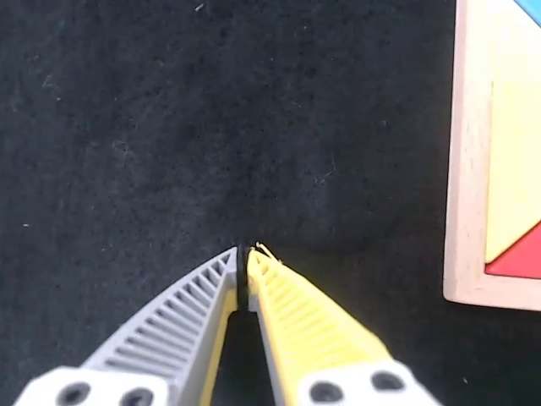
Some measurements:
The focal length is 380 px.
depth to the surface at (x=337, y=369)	76 mm
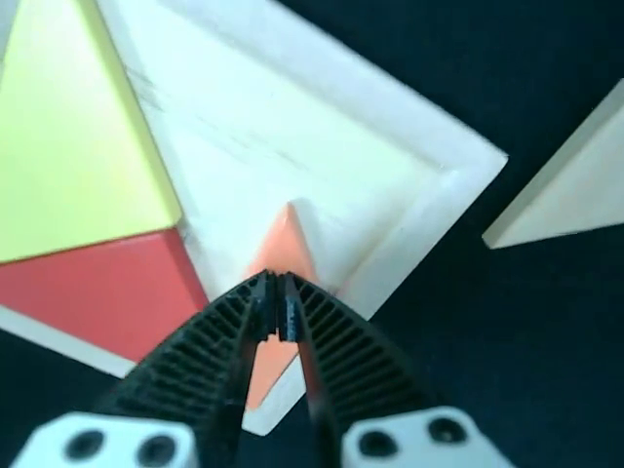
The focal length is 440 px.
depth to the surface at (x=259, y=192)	116 mm
